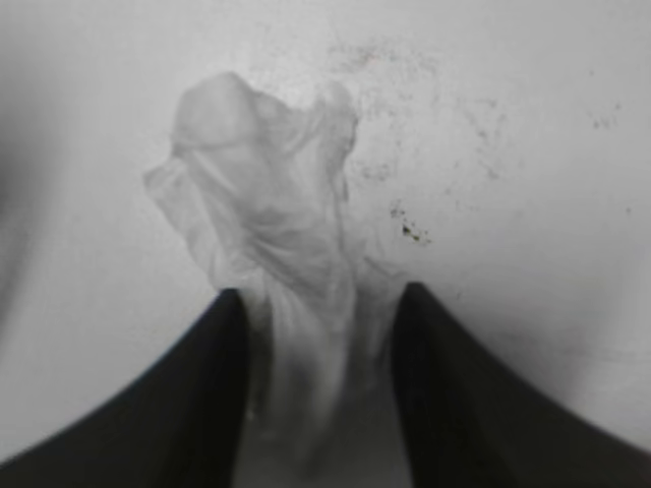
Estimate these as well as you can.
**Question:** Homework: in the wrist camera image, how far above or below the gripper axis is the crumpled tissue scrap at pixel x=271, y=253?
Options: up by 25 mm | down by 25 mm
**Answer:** up by 25 mm

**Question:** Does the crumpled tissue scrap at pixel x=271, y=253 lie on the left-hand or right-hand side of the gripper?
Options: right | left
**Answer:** left

